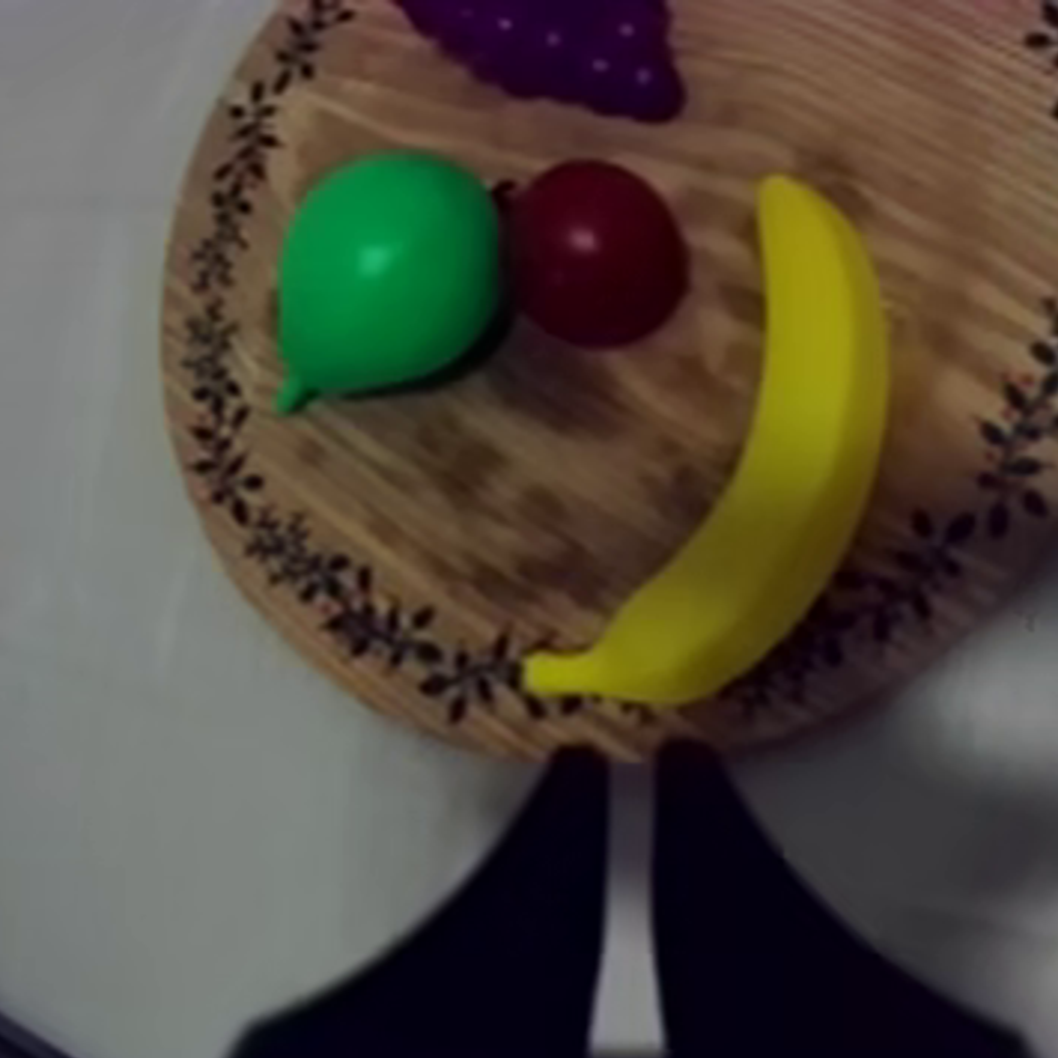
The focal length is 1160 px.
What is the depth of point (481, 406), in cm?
32.6
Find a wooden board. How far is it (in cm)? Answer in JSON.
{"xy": [442, 523], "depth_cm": 32.3}
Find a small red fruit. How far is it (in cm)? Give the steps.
Position in the image: (594, 245)
Opposite edges: (596, 162), (596, 347)
Apparent size = 347 - 162 = 185 px
Actual size ≈ 4.8 cm
Distance = focal length * actual size / apparent size = 1160 * 4.8 / 185 = 30.1 cm
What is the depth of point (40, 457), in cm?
37.4
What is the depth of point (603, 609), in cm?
30.4
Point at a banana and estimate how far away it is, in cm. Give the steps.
Position in the image: (728, 597)
Opposite edges: (638, 701), (863, 247)
Apparent size = sqrt((863 - 638)^2 + (701 - 247)^2) = 507 px
Actual size ≈ 12.4 cm
Distance = focal length * actual size / apparent size = 1160 * 12.4 / 507 = 28.4 cm
